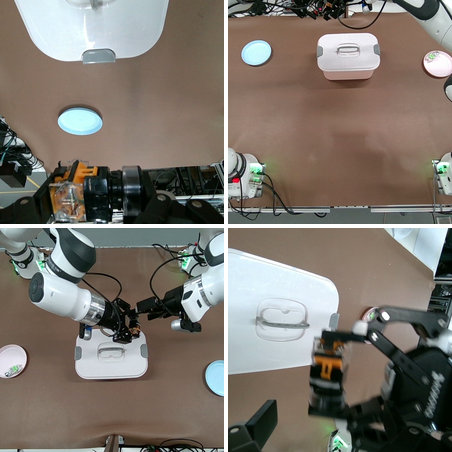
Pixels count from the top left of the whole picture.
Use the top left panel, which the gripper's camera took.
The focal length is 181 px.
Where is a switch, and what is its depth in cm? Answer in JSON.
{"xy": [86, 193], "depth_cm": 12.3}
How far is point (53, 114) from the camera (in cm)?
73.6
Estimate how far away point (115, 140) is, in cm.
93.2
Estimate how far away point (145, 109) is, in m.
0.736
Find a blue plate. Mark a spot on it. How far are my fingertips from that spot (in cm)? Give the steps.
Where the fingertips would meet: pixel (99, 178), depth ≈ 16.4 cm
Blue plate: pixel (80, 121), depth ≈ 77.8 cm
Forward = object depth - fingertip depth = 77.8 - 16.4 = 61.4 cm
Right of the fingertips ≈ -12.3 cm
Down from the fingertips ≈ -2.2 cm
Distance = sqrt(forward^2 + right^2 + down^2) = sqrt(61.4^2 + (-12.3)^2 + (-2.2)^2) = 62.7 cm
